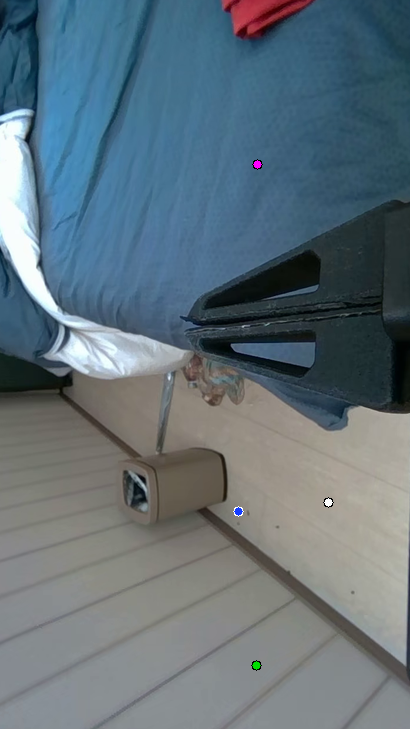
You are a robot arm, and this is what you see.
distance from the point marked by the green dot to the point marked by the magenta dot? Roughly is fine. About 81 centimeters
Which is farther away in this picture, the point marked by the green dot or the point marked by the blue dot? The point marked by the blue dot
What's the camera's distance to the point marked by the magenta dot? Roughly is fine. About 35 centimeters
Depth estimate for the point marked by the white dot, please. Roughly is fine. About 82 centimeters
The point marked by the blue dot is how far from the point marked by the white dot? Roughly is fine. About 29 centimeters
